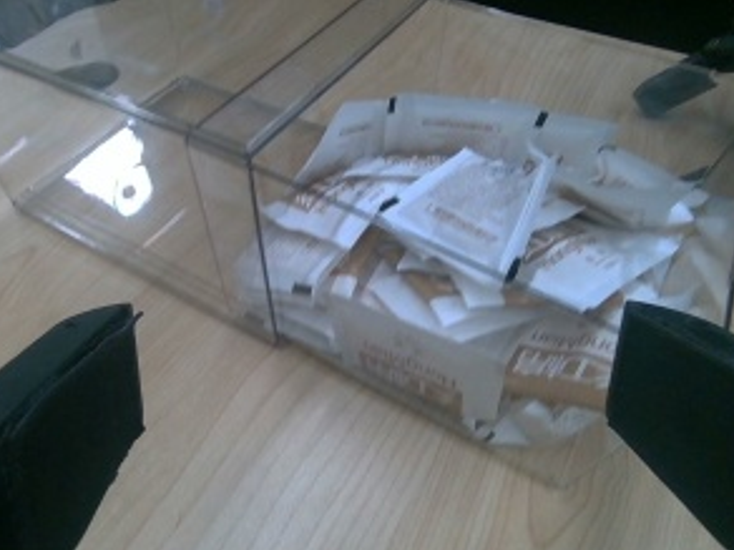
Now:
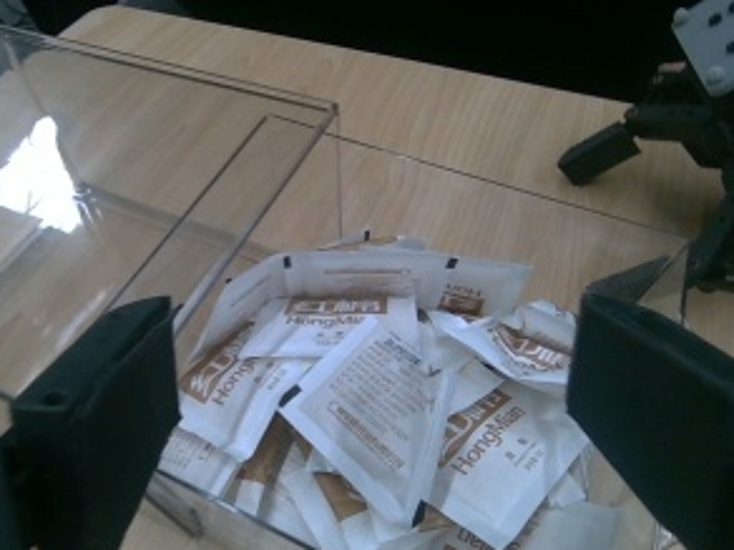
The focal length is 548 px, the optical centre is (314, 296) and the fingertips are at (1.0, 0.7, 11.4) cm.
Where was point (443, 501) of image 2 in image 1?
[529, 281]
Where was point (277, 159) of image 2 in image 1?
[392, 4]
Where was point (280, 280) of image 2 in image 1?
[379, 131]
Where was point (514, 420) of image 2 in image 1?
[591, 242]
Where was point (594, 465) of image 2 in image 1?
[669, 276]
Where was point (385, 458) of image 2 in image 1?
[480, 237]
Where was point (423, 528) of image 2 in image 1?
[510, 303]
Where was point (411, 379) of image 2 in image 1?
[506, 184]
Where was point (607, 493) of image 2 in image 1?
[678, 291]
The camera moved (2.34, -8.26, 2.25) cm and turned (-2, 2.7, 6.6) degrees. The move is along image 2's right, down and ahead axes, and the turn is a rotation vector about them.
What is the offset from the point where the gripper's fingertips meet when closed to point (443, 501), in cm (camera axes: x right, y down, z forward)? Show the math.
Same point in image 1: (529, 281)
Lens distortion: small
With the camera's turn undone = (529, 281) rotated by (2, -2.7, -6.6) degrees = (496, 239)
Disparity in y = 239 - 501 = -262 px
Pixels from centre = 239 - 296 = -57 px
Depth = (focal length * move down - pixels from centre * move ahead) / disparity = (548 * (-8.26) - (-57) * 2.25) / (-262) = (-4526.48 - (-128.25)) / (-262) = -4398.23 / (-262) = 16.8 cm
Right of the camera = (x - centre x) * depth / focal length = (443 - 314) * 16.8 / 548 = 4.0 cm
Down from the camera = (y - centre y) * depth / focal length = (501 - 296) * 16.8 / 548 = 6.3 cm
Offset = (right, down, depth) - fingertips = (4.0, 6.3, 16.8) - (1.0, 0.7, 11.4) = (3.0, 5.6, 5.4) cm
Between the fingers? no
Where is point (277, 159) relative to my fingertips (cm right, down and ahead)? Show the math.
Same point in image 1: (392, 4)
Lens distortion: small
With the camera's turn undone = (392, 4) rotated by (2, -2.7, -6.6) degrees = (332, -25)
Disparity in y = -25 - 159 = -184 px
Pixels from centre = -25 - 296 = -321 px
Depth = (focal length * move down - pixels from centre * move ahead) / disparity = (548 * (-8.26) - (-321) * 2.25) / (-184) = (-4526.48 - (-722.25)) / (-184) = -3804.23 / (-184) = 20.7 cm
Right of the camera = (x - centre x) * depth / focal length = (277 - 314) * 20.7 / 548 = -1.4 cm
Down from the camera = (y - centre y) * depth / focal length = (159 - 296) * 20.7 / 548 = -5.2 cm
Offset = (right, down, depth) - fingertips = (-1.4, -5.2, 20.7) - (1.0, 0.7, 11.4) = (-2.4, -5.9, 9.3) cm
Between the fingers? no
